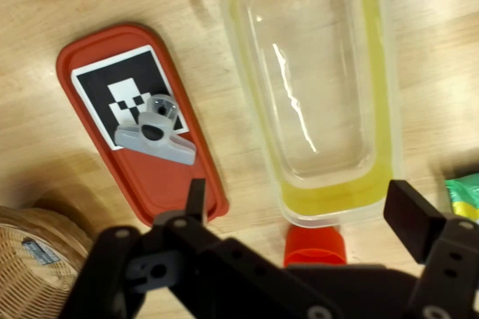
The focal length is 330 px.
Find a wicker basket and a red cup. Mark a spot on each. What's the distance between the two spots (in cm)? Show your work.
Wicker basket: pixel (21, 266), depth ≈ 45.4 cm
Red cup: pixel (314, 246), depth ≈ 35.7 cm
Difference across the image ≈ 39.0 cm
Depth difference = 45.4 − 35.7 = 9.7 cm
Distance = √(difference across the image² + depth difference²) = √(39.0² + 9.7²) = 40.2 cm
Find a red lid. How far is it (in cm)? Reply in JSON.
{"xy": [160, 186], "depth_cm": 39.3}
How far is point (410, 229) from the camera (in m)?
0.138
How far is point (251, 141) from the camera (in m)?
0.355
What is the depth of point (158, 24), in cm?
30.3
